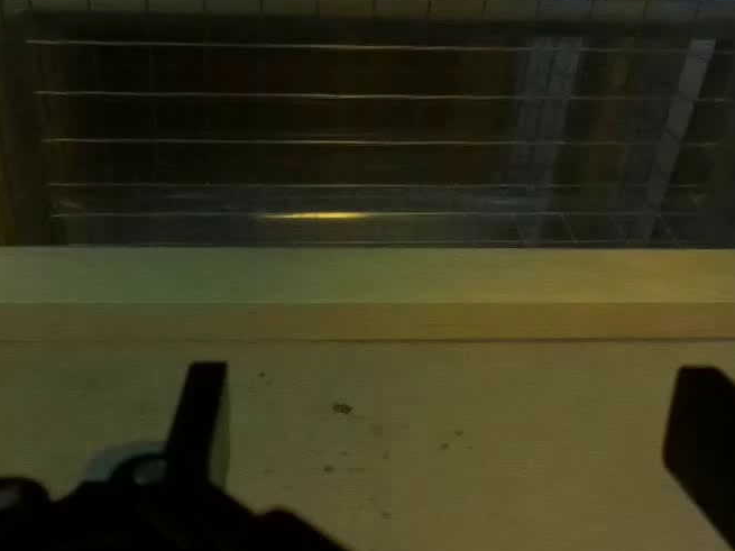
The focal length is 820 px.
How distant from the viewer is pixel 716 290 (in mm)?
277

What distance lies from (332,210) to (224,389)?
49.2cm

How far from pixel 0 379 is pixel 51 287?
3.6 cm

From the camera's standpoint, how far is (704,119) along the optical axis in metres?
0.597

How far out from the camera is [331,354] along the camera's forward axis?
264mm

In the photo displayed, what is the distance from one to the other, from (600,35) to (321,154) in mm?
206

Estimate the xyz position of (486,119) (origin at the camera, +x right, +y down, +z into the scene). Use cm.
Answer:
(8.4, -11.2, 60.9)

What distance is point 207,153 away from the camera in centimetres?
59.3

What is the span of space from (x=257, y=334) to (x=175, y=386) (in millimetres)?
34

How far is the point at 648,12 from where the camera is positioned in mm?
581

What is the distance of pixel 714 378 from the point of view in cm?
15.6

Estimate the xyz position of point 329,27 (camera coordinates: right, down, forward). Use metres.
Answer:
(-0.027, -0.167, 0.562)

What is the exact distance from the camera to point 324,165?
24.03 inches

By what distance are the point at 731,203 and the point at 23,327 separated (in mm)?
513

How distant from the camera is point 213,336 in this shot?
253mm

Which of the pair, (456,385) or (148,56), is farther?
(148,56)

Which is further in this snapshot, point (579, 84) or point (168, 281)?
point (579, 84)

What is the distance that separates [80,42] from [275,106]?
0.137 metres

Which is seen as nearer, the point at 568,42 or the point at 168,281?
the point at 168,281

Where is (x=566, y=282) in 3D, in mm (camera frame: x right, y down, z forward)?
(64, 2, 274)

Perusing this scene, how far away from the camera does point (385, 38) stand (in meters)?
0.571
